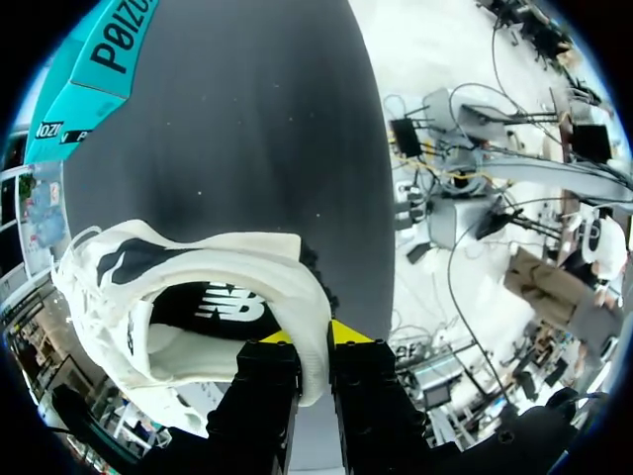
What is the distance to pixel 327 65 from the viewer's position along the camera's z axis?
0.214 m

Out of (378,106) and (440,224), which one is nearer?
(378,106)

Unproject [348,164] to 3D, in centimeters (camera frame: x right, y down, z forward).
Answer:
(4.2, -10.3, 26.0)

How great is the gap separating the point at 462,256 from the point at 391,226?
1304 mm

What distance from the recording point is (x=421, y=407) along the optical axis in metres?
1.315

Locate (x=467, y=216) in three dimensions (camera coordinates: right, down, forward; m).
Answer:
(0.687, -0.122, 0.770)

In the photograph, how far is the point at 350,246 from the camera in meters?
0.293

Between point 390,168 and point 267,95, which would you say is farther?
point 390,168

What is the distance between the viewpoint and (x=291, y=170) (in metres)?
0.255

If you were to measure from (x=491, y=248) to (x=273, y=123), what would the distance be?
1.761m

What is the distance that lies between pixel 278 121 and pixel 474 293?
1834mm

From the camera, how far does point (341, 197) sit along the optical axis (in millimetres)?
272

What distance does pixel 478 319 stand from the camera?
4.736 ft

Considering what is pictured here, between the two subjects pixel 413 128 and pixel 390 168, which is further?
pixel 413 128

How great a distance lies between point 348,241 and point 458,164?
3.045 ft

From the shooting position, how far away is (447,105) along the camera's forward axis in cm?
61.6

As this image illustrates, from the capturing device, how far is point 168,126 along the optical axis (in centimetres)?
21.4
